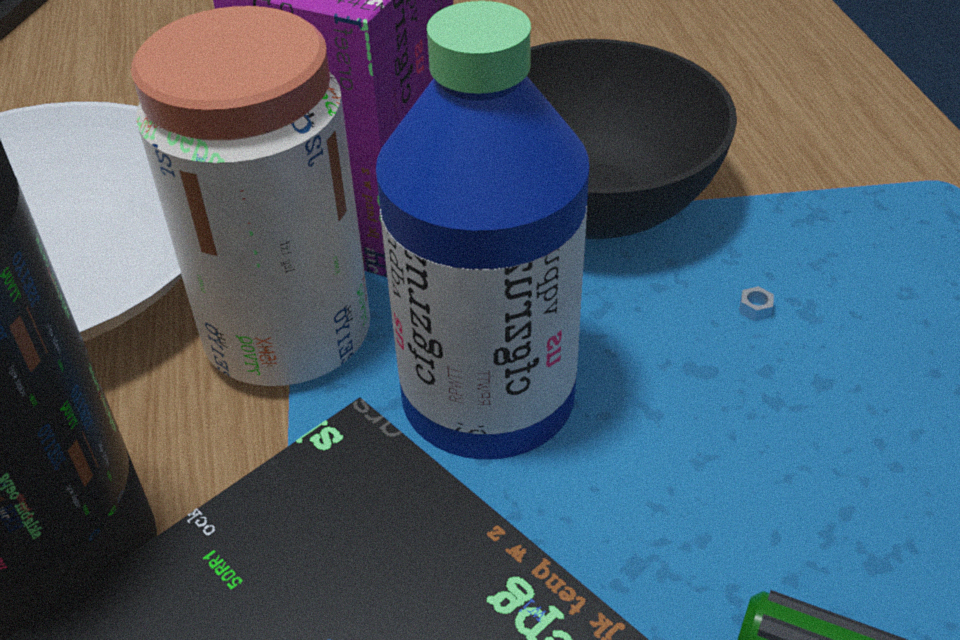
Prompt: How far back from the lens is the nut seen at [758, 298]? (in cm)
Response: 44.6 cm

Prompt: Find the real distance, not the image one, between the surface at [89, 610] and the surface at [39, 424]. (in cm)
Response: 7.1 cm

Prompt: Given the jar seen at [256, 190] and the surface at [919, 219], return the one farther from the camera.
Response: the surface at [919, 219]

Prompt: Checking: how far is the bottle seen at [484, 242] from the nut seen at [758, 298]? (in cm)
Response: 17.4 cm

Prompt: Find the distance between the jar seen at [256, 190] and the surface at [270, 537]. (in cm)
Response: 11.3 cm

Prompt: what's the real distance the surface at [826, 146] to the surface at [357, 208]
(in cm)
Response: 24.7 cm

